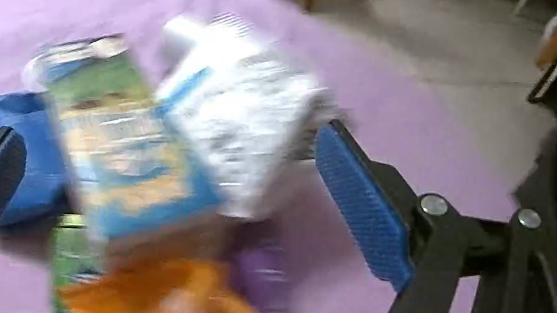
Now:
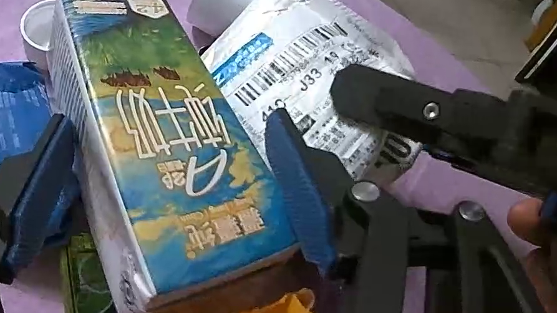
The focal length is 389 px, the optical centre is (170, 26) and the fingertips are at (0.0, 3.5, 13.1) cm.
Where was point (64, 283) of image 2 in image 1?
[51, 253]
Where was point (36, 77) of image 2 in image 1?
[41, 103]
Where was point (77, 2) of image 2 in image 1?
[55, 54]
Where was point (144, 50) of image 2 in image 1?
[100, 83]
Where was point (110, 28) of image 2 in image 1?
[76, 70]
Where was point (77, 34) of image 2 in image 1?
[52, 78]
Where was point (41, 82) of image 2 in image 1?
[46, 106]
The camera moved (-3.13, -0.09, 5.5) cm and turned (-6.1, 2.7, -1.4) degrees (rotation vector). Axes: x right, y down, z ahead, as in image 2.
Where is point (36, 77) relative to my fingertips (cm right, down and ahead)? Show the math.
Match in image 1: (41, 103)
Lens distortion: too large to triangulate
Depth ≈ 15.2 cm
Right of the camera ≈ -5.5 cm
Down from the camera ≈ 2.1 cm
Offset = (right, down, depth) - fingertips = (-5.5, 2.1, 15.2) - (0.0, 3.5, 13.1) = (-5.5, -1.4, 2.1) cm
Between the fingers? no
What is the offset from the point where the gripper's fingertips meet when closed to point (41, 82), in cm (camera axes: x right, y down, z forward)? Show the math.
Match in image 1: (46, 106)
Lens distortion: too large to triangulate
Depth ≈ 15.1 cm
Right of the camera ≈ -5.2 cm
Down from the camera ≈ 2.3 cm
Offset = (right, down, depth) - fingertips = (-5.2, 2.3, 15.1) - (0.0, 3.5, 13.1) = (-5.2, -1.2, 2.0) cm
Between the fingers? no
